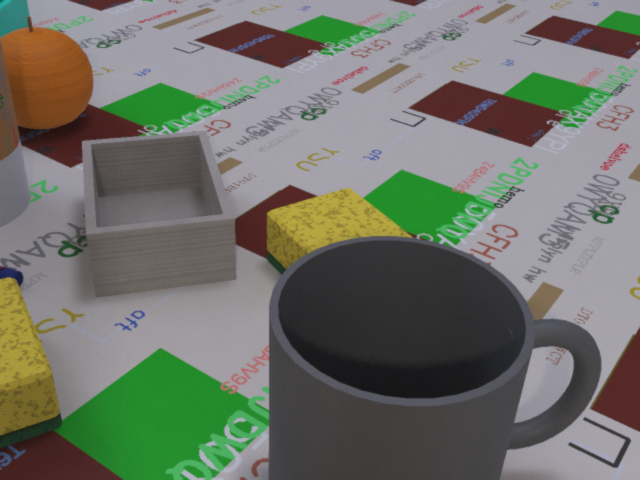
Query: At what distance from the camera does the spot at (355, 267) appear?
Result: About 30.5 centimeters.
Query: Which is closest to the camera between the tray located at (152, 195) and the mug located at (409, 349)?
Result: The mug.
Query: Given the spot at (205, 252) and the spot at (346, 449), return the one farther from the camera.
Result: The spot at (205, 252).
Query: So how much further back is the spot at (170, 120) than the spot at (571, 337), then?
Result: About 30.5 centimeters.
Query: How far are the tray located at (152, 195) and the mug located at (409, 349) from each other?
Result: About 22.6 centimeters.
